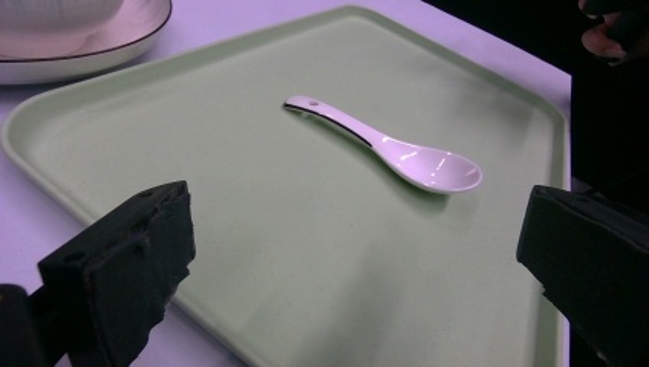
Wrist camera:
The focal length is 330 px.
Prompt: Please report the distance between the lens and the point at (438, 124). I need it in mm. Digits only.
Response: 277

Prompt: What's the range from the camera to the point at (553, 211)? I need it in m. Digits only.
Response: 0.08

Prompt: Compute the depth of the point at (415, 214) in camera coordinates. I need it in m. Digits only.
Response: 0.19

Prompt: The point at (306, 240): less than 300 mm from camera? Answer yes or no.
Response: Yes

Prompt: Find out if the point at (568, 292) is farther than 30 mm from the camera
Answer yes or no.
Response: Yes

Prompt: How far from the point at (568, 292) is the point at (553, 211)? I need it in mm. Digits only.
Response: 18

